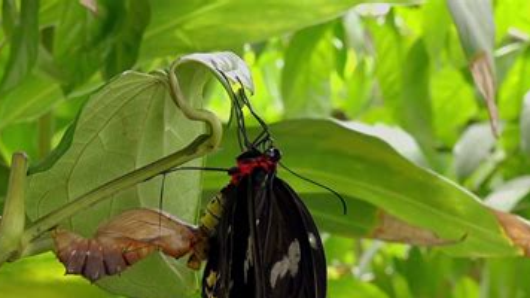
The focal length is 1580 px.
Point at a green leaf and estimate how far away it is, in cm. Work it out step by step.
Position in the image: (116, 152)
Opposite edges: (122, 292), (131, 72)
Size in the image = sqrt((131 - 122)^2 + (292 - 72)^2) = 220 px
Real size: about 6.7 cm
Depth = focal length * real size / size in the image = 1580 * 6.7 / 220 = 48.1 cm
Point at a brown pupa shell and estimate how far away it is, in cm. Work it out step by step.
Position in the image: (124, 243)
Opposite edges: (57, 257), (195, 228)
Size in the image = sqrt((195 - 57)^2 + (257 - 228)^2) = 141 px
Real size: about 4.0 cm
Depth = focal length * real size / size in the image = 1580 * 4.0 / 141 = 44.8 cm
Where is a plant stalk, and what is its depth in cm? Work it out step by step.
Position in the image: (142, 172)
Opposite edges: (26, 245), (215, 113)
Size in the image = sqrt((215 - 26)^2 + (245 - 113)^2) = 231 px
Real size: about 6.3 cm
Depth = focal length * real size / size in the image = 1580 * 6.3 / 231 = 43.1 cm
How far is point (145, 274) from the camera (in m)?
0.495
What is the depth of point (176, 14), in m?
0.673
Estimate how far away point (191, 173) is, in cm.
49.8
